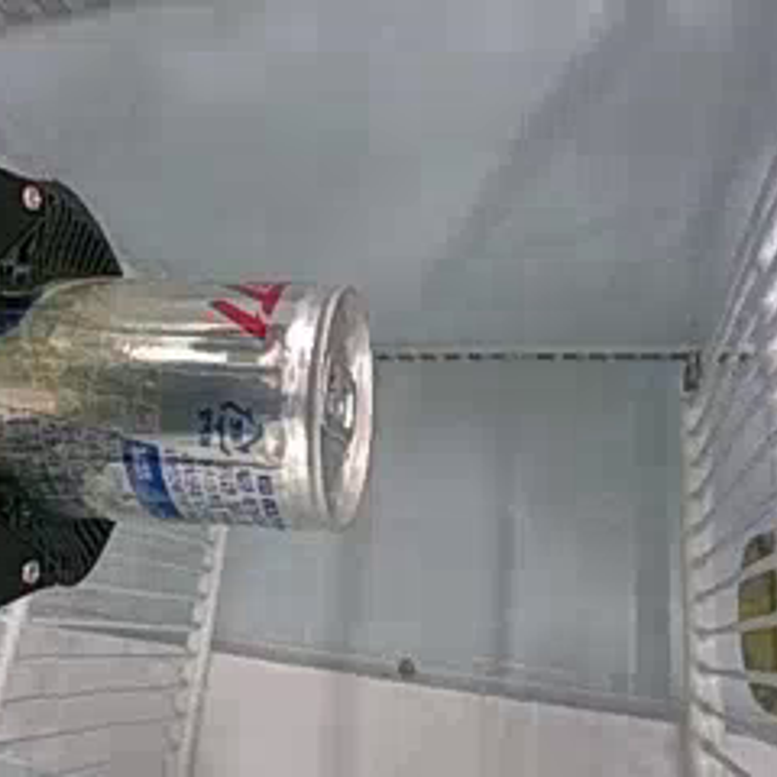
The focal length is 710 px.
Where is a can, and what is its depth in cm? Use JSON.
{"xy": [160, 399], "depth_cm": 13.1}
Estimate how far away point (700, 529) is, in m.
0.350
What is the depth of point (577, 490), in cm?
41.6
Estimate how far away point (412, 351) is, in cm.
43.1
